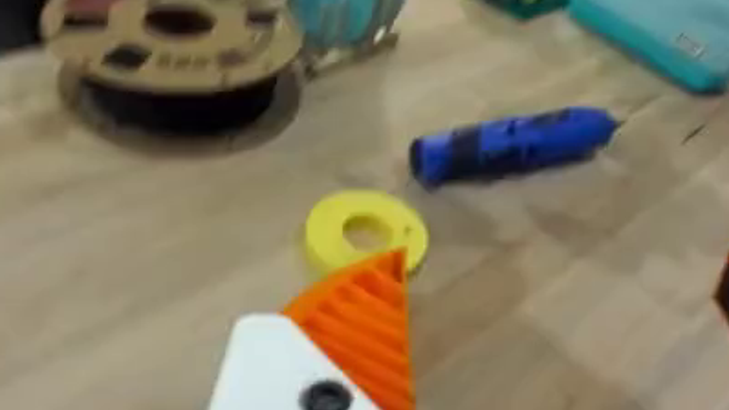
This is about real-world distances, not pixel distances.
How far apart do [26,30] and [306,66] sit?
185.1 centimetres

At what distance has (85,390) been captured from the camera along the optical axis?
0.380 metres

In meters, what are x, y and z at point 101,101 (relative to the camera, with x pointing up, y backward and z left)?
(0.081, -0.550, 0.207)

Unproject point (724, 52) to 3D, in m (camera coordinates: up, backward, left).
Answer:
(0.166, -0.705, -0.389)

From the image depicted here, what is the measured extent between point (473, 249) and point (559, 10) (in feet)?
1.524

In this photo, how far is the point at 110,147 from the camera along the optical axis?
531mm

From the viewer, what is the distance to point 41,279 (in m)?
0.432

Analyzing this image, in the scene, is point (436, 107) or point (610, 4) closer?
point (436, 107)

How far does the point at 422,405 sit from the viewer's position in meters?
0.400

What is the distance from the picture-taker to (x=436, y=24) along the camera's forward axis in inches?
29.99

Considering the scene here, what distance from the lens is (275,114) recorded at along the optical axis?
58.9 cm

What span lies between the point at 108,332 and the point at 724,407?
40.0 cm

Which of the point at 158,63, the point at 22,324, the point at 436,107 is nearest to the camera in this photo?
the point at 22,324

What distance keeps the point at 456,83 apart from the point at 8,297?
1.450ft

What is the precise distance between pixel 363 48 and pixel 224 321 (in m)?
0.353

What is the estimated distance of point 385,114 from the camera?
0.618 meters

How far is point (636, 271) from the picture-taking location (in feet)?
1.675

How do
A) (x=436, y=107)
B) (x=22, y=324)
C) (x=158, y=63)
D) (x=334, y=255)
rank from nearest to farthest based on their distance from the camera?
(x=22, y=324) → (x=334, y=255) → (x=158, y=63) → (x=436, y=107)

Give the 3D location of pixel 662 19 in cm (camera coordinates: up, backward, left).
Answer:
(20.9, -74.0, -33.5)

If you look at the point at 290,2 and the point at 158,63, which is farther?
the point at 290,2

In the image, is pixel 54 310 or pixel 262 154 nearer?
pixel 54 310

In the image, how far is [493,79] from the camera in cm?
69.1

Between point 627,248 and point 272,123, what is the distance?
0.313 meters
